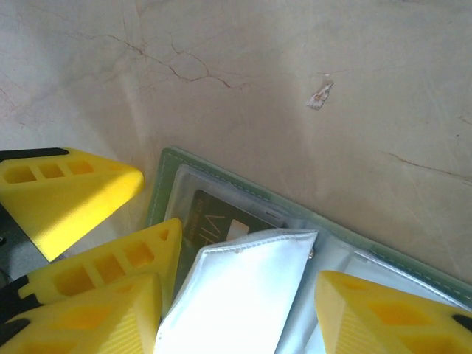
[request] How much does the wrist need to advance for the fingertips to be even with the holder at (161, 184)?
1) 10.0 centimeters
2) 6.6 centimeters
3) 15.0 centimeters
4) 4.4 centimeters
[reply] 2
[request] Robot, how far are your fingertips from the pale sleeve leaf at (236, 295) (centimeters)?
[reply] 0.7 centimeters
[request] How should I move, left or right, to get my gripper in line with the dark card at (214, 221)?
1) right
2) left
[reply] 2
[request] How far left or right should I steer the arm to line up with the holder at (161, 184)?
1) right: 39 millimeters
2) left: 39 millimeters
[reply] 2
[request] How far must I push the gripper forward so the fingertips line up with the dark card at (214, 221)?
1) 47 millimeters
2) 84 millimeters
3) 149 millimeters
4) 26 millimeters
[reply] 1
